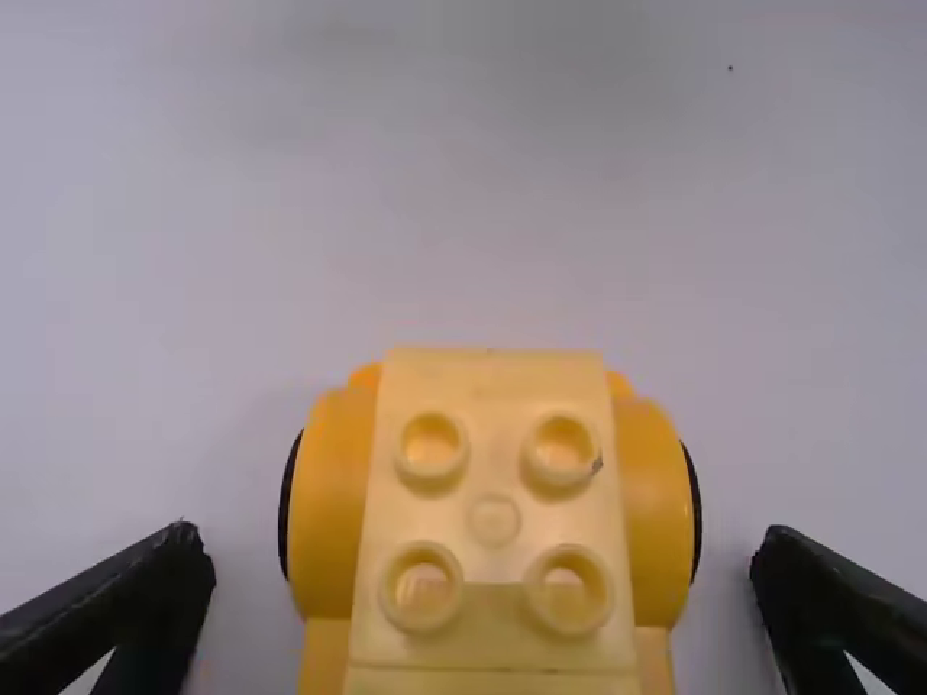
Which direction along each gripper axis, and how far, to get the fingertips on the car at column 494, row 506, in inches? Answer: 0.1 inches to the right, 1.0 inches up, 0.7 inches back.
